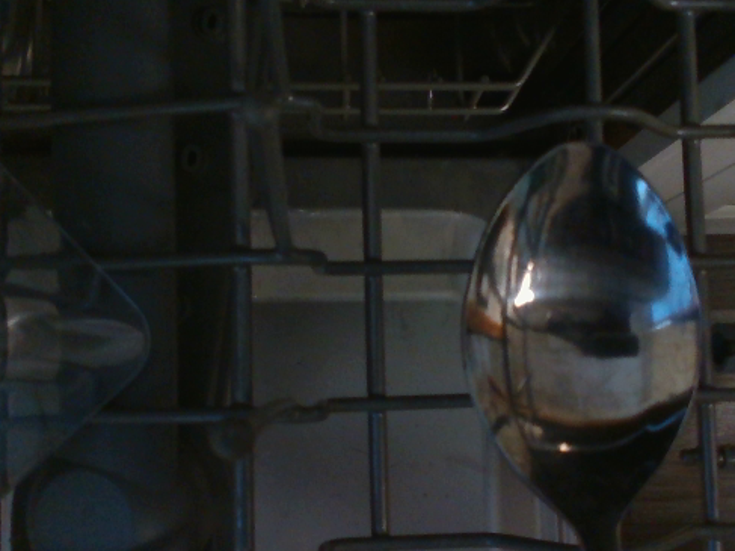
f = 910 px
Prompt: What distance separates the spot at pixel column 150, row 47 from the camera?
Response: Depth: 0.197 metres.

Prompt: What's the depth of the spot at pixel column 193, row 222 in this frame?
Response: I'd say 0.222 metres.

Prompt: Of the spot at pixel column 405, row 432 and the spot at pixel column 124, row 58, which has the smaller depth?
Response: The spot at pixel column 124, row 58 is the nearer one.

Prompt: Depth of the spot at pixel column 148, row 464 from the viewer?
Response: Estimated at 0.199 metres.

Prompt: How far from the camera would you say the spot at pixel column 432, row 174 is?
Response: 0.573 metres, roughly.

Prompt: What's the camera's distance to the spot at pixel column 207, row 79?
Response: 0.222 metres.

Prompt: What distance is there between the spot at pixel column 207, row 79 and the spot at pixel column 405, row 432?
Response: roughly 0.399 metres

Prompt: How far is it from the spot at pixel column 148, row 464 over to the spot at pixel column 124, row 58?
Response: Best guess: 0.086 metres.

